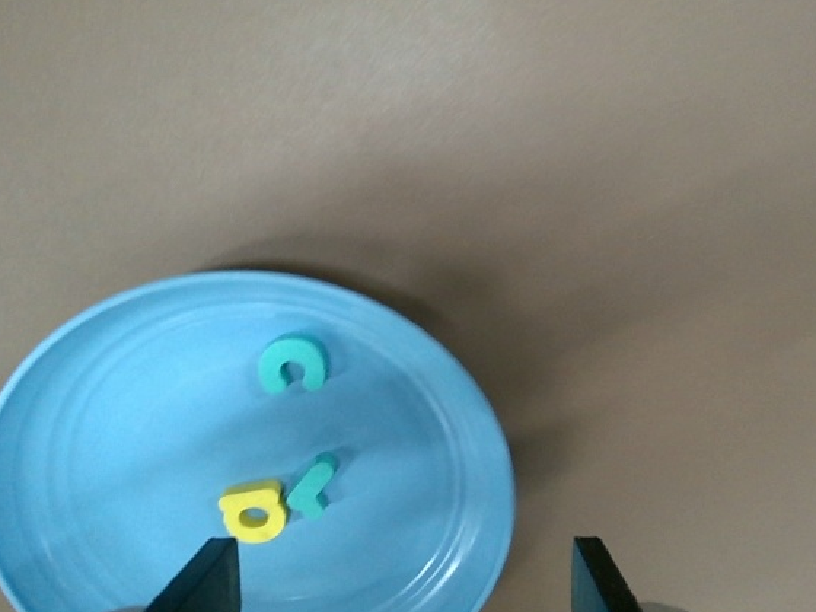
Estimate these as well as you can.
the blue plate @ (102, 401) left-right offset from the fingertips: Left: 11.7 cm.
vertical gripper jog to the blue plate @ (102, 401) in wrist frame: Up: 3.4 cm.
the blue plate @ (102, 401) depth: 21.0 cm.
